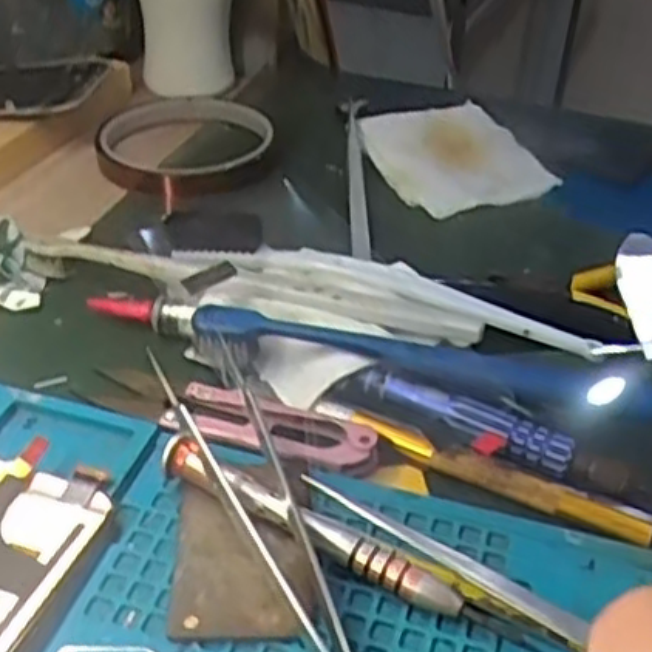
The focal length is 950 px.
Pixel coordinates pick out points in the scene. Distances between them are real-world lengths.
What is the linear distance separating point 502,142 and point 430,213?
0.220 feet

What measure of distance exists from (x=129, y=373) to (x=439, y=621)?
138 millimetres

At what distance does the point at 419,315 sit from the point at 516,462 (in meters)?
0.062

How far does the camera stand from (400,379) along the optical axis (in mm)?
306

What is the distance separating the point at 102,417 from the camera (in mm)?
299

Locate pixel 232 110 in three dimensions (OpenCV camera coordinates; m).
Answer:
(-0.047, -0.109, 0.482)

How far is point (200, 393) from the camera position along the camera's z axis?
312 millimetres

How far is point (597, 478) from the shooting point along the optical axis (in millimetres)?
285

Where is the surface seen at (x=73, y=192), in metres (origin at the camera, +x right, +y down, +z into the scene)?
(-0.116, -0.061, 0.435)

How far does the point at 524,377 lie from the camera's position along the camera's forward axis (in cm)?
30.2

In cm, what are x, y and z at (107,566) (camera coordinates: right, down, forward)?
(-5.9, 6.5, 25.4)

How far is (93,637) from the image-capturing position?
236 millimetres

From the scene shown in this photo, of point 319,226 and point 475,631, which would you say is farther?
point 319,226

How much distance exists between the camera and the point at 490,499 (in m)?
0.282

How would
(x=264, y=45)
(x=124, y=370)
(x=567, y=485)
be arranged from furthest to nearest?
(x=264, y=45) > (x=124, y=370) > (x=567, y=485)

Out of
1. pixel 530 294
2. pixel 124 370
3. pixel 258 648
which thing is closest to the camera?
pixel 258 648

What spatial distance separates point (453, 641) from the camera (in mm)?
239

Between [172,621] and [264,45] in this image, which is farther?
[264,45]

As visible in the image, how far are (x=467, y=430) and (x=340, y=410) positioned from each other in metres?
0.041

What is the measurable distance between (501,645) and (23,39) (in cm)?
40.7

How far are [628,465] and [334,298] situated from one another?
0.370 feet

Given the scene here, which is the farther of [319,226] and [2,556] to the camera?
[319,226]

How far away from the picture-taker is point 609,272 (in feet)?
1.227
